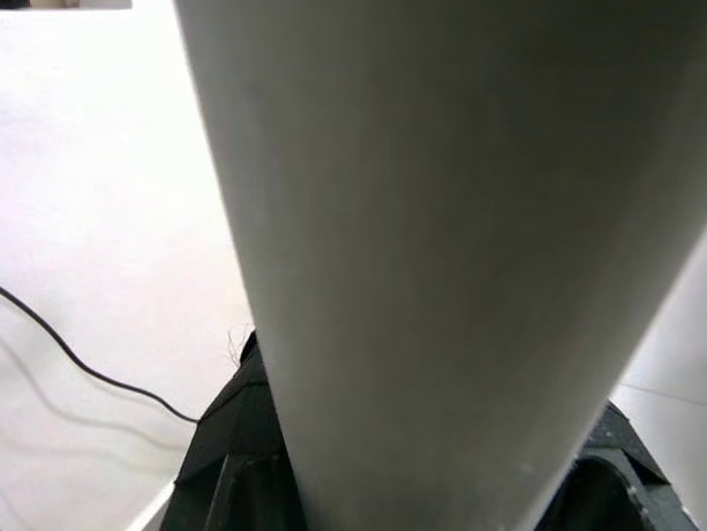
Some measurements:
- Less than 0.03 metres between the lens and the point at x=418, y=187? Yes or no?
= No.
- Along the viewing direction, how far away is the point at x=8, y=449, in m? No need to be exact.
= 0.48
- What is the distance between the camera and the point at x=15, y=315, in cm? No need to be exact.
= 46
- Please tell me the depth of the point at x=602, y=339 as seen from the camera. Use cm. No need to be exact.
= 6
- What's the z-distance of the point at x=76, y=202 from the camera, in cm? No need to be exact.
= 49
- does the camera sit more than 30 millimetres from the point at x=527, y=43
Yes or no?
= Yes.
